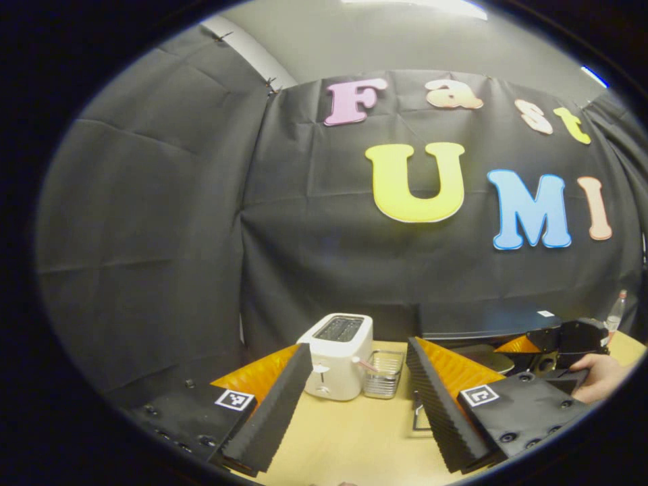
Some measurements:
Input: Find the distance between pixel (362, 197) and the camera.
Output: 704 millimetres
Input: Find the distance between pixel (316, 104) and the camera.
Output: 831 millimetres
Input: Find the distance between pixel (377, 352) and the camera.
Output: 449 millimetres
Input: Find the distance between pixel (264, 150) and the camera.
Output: 854 millimetres
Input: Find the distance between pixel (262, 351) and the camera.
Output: 822 millimetres
